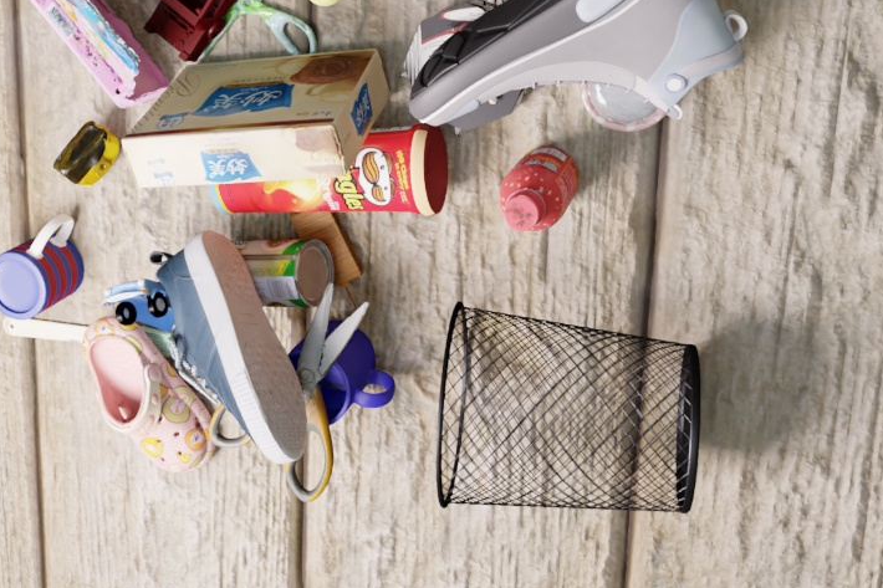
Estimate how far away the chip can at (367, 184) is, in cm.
108.1
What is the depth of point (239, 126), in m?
1.023
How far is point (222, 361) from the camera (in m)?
1.012
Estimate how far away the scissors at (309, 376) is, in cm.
108.3
